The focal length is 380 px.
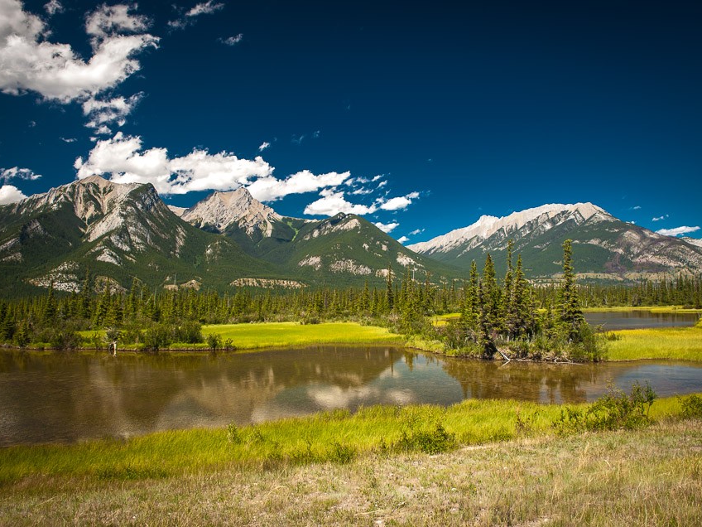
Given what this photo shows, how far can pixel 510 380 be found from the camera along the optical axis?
38.5 meters

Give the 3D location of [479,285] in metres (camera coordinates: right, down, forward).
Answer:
(19.41, 3.46, 57.65)

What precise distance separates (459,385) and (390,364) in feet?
44.1

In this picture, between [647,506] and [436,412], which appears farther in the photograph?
[436,412]

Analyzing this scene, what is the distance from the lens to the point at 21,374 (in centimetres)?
4353

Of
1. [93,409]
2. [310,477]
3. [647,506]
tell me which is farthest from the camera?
[93,409]

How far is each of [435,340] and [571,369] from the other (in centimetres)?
2222

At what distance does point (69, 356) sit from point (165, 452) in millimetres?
51386

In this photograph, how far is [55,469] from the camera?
17.3 m

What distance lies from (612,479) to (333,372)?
117ft

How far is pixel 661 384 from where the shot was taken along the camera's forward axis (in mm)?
33686

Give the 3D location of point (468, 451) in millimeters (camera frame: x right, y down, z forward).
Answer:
(4766, 7618, 15427)

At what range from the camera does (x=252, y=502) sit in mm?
9780

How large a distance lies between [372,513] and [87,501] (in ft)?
26.9

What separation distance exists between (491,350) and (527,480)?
151 ft

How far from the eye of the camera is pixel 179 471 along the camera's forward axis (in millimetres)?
15961

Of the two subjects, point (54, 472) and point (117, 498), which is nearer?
point (117, 498)

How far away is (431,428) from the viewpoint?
2141cm

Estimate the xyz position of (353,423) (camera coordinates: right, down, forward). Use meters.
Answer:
(0.12, 9.72, 23.09)

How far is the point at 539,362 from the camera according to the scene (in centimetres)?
4850

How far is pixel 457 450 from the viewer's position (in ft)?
52.6

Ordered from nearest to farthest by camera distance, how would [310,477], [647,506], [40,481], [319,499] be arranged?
[647,506] < [319,499] < [310,477] < [40,481]

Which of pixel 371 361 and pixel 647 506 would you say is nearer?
pixel 647 506
